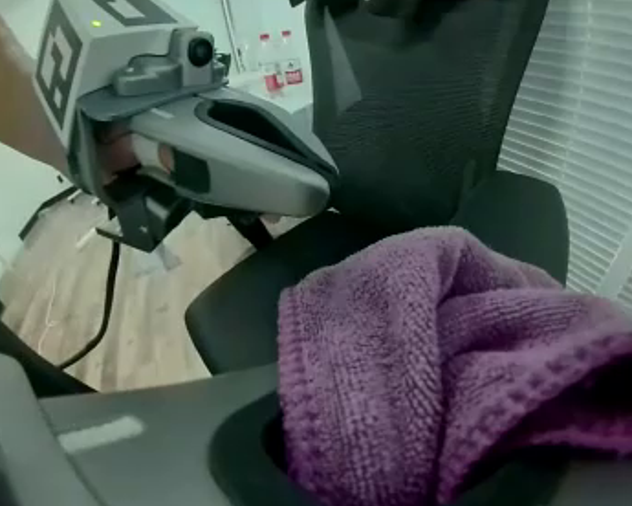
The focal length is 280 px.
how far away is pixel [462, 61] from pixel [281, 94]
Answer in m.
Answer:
roughly 0.753 m
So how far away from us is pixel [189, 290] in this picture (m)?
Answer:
roughly 1.487 m
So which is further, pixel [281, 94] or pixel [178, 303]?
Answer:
pixel [178, 303]
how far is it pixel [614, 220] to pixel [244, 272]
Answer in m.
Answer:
roughly 0.751 m
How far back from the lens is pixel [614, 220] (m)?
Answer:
roughly 0.295 m
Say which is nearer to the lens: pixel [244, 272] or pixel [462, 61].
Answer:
pixel [462, 61]
